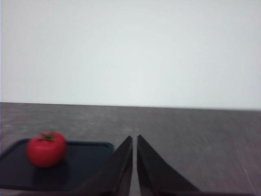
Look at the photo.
<question>Check: point (x=40, y=60) nearer than 36 cm to camera? Format: JSON</question>
<answer>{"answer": false}</answer>
<question>How far is the glossy red tomato at pixel (x=46, y=149) from point (x=148, y=115), in cm? Format: JSON</question>
<answer>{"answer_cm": 37.7}</answer>
<question>Which is farther from the spot the photo was taken from, point (x=148, y=115) or the glossy red tomato at pixel (x=46, y=149)? Format: JSON</question>
<answer>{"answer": "point (x=148, y=115)"}</answer>
